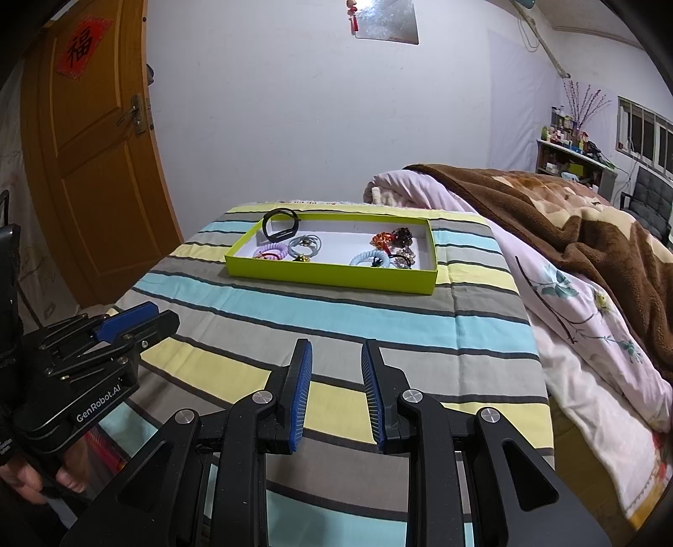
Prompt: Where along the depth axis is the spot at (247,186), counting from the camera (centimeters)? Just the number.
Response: 129.6

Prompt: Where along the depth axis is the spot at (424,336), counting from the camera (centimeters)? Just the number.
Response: 24.5

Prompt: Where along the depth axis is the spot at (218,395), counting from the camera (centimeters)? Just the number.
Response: 20.2

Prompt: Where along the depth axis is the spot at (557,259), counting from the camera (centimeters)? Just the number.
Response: 42.1

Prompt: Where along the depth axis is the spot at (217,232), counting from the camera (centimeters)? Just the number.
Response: 48.6

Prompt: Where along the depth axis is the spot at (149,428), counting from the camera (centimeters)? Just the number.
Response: 16.4

